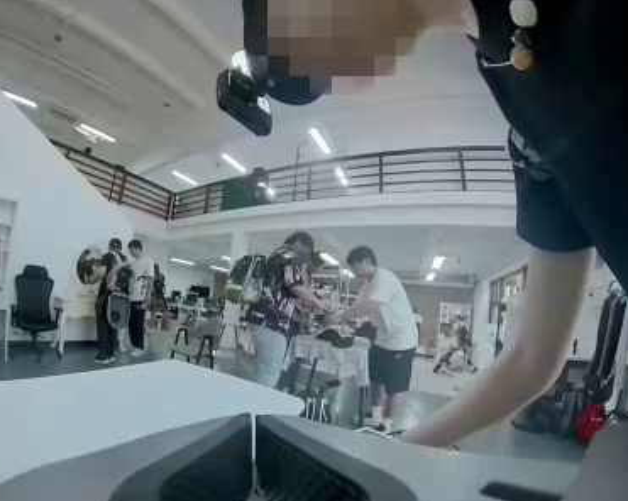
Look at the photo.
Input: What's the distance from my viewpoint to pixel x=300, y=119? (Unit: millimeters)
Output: 4438 mm.
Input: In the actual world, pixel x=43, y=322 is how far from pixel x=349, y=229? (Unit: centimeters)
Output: 419.4 cm.
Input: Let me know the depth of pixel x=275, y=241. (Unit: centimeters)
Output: 430.0 cm.
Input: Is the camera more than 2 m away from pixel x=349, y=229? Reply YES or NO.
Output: YES.
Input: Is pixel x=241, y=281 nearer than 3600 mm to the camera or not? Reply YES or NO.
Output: YES.
